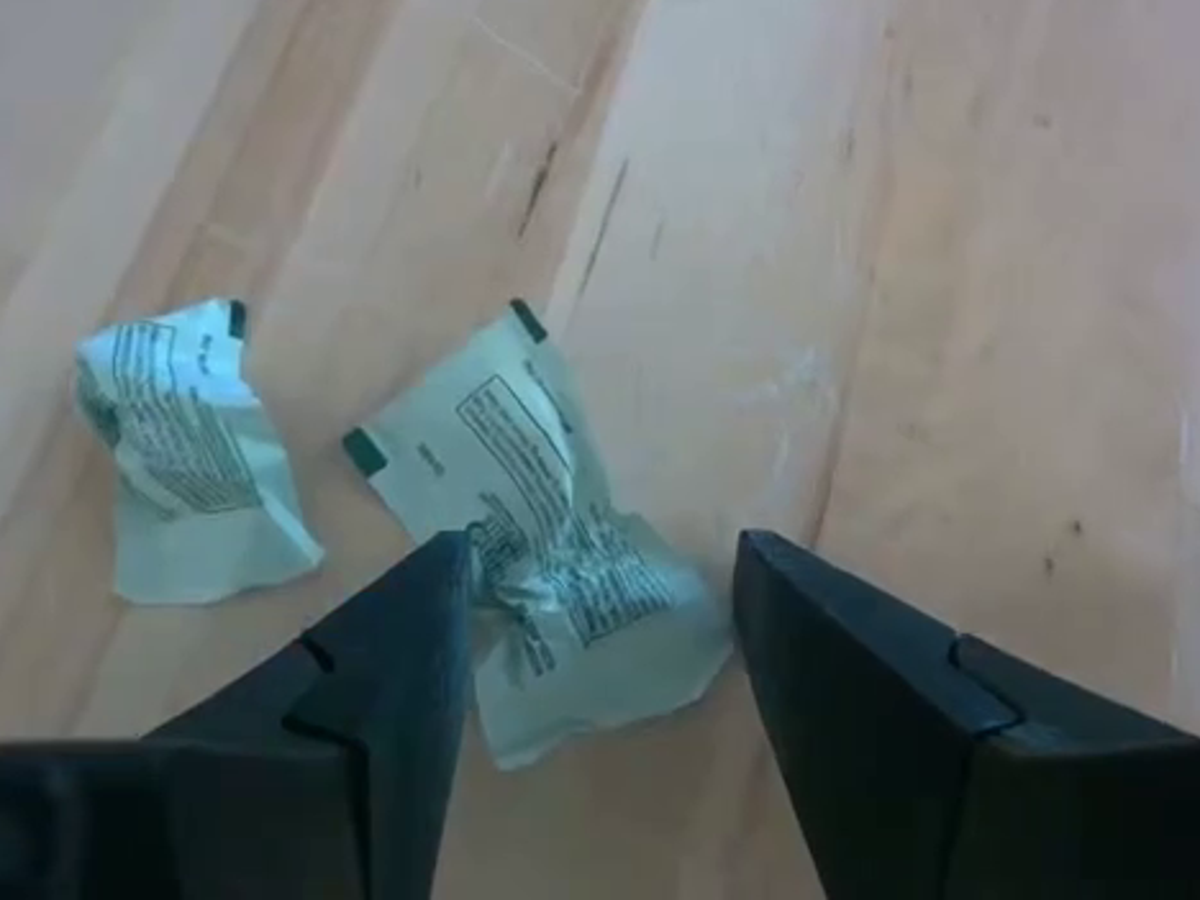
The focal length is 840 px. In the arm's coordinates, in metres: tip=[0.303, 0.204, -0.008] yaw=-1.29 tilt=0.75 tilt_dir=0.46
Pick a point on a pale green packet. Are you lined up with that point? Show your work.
Pale green packet: at (478, 460)
Going straight down, the gripper lands at: (626, 576)
Error right in the image ≈ -0.020 m
Error up in the image ≈ 0.017 m
Image right, in the arm's axes = (cos(yaw), sin(yaw)) = (cos(-1.29), sin(-1.29)) = (0.277, -0.961)
Image up, in the arm's axes = (-sin(yaw), cos(yaw)) = (0.961, 0.277)
Move = error right × image right + error up × image up = -0.020 × (0.277, -0.961) + 0.017 × (0.961, 0.277) = (0.011, 0.024) m
New position = tip + move = (0.303, 0.204) + (0.011, 0.024) = (0.314, 0.228) m
Length of the move = √(0.011² + 0.024²) = 0.026 m
Lined up (within 0.02 m)? 0.026 ≥ 0.02, so no
